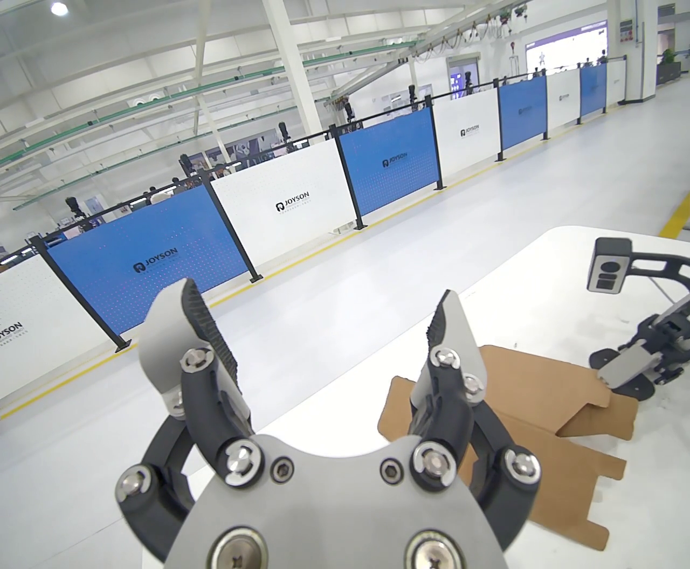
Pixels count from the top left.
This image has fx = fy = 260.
- pixel 328,143 z distance from camera: 2.7 m
- pixel 527,148 camera depth: 3.9 m
- more distant of pixel 313,238 / pixel 474,160: pixel 474,160
- pixel 566,112 compared to pixel 405,323, nearer: pixel 405,323
- distance between pixel 566,112 and pixel 544,186: 2.5 m
- pixel 544,186 distance to camera: 2.7 m
- pixel 313,238 → pixel 405,323 length: 1.7 m
